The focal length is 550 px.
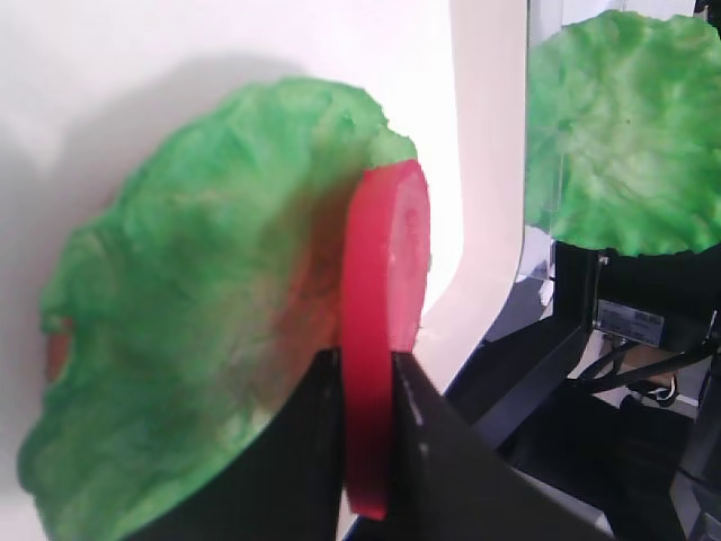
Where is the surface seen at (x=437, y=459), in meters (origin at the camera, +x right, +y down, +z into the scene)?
(0.010, 0.029, 0.076)

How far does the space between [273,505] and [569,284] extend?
42.6 cm

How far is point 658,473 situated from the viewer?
0.560 metres

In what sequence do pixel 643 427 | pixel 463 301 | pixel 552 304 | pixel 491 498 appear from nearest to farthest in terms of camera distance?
1. pixel 491 498
2. pixel 463 301
3. pixel 552 304
4. pixel 643 427

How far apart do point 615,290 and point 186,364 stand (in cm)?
41.4

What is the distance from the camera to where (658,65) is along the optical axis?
219 millimetres

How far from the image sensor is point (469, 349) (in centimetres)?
22.9

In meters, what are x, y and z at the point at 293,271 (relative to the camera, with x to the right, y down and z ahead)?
(-0.015, 0.006, 0.124)

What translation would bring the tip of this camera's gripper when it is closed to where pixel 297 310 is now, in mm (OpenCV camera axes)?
(-16, -13, 9)

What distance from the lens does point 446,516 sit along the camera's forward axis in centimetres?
6.2

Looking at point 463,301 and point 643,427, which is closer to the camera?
point 463,301

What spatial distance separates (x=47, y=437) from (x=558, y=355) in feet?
1.445

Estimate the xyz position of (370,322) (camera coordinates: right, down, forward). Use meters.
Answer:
(0.001, 0.013, 0.093)

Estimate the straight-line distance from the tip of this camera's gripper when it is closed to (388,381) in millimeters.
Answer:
29

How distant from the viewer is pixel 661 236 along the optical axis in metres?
0.265

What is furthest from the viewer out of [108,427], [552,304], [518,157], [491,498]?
[552,304]

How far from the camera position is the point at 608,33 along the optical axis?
0.725 ft

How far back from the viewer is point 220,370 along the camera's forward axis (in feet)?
0.380

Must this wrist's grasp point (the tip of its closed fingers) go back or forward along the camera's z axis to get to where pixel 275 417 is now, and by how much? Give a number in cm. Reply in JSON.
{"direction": "back", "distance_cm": 3.3}

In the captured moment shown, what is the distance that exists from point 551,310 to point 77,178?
0.448 metres

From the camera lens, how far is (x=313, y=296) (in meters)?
0.134

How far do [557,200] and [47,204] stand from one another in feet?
0.758

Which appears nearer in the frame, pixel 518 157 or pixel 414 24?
pixel 414 24

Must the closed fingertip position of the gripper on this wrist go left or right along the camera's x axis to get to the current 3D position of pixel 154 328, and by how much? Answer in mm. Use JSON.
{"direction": "left", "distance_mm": 38}

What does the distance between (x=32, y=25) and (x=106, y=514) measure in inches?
3.39

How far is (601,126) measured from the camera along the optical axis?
9.61 inches

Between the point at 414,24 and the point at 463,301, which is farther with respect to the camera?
the point at 463,301
